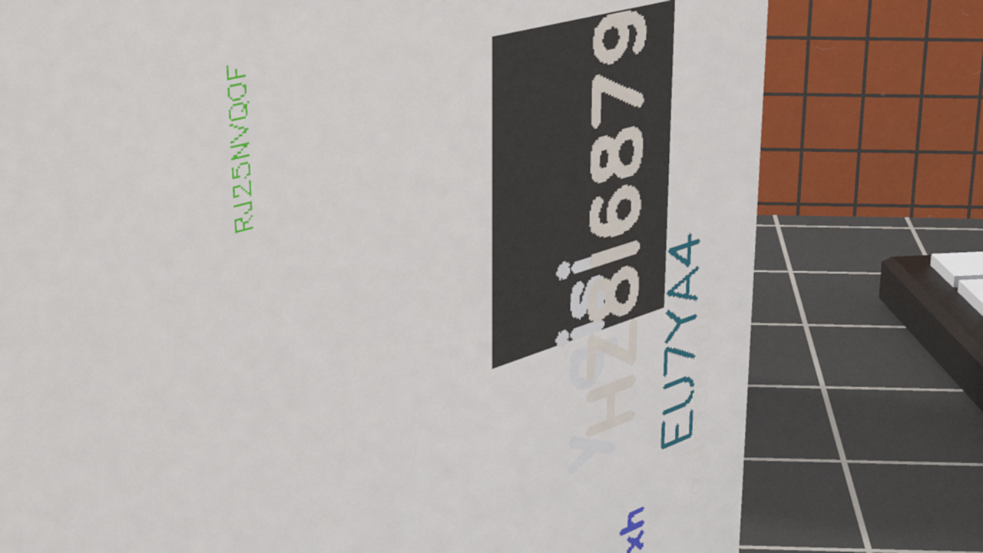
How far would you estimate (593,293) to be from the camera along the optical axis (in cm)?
19.7

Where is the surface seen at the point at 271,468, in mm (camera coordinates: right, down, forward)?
(-21, 18, 172)

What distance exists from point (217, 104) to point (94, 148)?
1.2 cm

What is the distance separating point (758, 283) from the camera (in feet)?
1.61

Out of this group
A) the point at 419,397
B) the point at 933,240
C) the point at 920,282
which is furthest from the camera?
the point at 933,240

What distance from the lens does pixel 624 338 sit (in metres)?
0.20

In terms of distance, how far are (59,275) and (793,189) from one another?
2.251 feet

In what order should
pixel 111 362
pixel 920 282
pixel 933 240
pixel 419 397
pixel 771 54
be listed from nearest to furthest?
pixel 111 362 → pixel 419 397 → pixel 920 282 → pixel 933 240 → pixel 771 54

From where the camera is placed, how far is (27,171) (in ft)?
0.48

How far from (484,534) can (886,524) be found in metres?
0.19

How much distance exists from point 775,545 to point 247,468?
204mm

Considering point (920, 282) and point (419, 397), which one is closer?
point (419, 397)

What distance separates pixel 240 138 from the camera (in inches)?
6.30

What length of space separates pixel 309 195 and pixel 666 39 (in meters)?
0.05

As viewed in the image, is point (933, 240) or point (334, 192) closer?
point (334, 192)

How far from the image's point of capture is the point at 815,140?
0.81m

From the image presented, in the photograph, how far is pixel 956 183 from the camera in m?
0.81

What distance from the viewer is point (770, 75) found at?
2.616 feet

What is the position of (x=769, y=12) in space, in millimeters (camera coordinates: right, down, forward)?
(120, -114, 788)

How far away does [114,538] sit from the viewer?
0.16 metres

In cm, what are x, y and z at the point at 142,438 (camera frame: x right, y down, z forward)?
(-3.1, 1.4, 16.1)

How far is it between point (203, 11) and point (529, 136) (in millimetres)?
42

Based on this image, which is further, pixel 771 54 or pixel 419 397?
pixel 771 54
